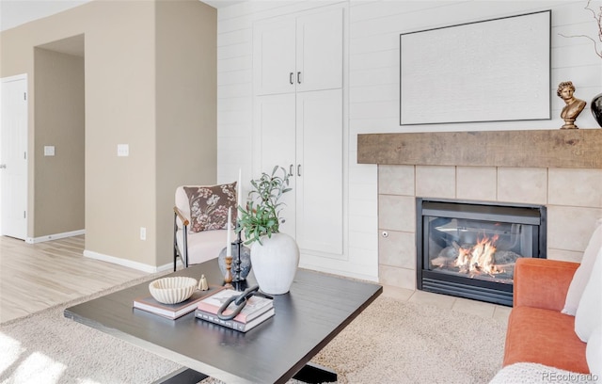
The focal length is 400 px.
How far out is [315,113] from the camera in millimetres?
3670

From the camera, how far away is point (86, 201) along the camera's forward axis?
4.24 m

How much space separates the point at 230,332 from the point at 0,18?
17.0 feet

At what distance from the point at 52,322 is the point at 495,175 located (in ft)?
10.3

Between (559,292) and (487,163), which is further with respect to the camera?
(487,163)

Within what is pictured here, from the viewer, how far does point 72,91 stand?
513 cm

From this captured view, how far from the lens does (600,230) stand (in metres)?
1.64

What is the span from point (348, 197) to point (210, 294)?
2.08m

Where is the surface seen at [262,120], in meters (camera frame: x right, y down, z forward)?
(-0.38, -0.71, 3.99)

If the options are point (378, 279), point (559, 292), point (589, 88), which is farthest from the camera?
point (378, 279)

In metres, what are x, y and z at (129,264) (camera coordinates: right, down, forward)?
(-1.65, 0.69, 3.90)

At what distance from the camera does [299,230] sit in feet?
12.6

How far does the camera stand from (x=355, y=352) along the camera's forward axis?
7.15 feet

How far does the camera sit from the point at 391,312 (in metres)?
2.75

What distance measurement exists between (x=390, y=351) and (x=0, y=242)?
4.96 meters

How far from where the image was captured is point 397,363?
2.07 meters

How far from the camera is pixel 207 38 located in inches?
164

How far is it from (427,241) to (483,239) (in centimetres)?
40

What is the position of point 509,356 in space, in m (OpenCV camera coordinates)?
(0.70, 0.55, 1.36)

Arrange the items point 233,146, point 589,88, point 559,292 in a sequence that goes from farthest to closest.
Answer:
point 233,146, point 589,88, point 559,292

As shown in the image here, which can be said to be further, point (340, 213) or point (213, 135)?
point (213, 135)

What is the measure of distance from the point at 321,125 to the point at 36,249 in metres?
3.50

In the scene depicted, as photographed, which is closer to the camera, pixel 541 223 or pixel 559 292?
pixel 559 292
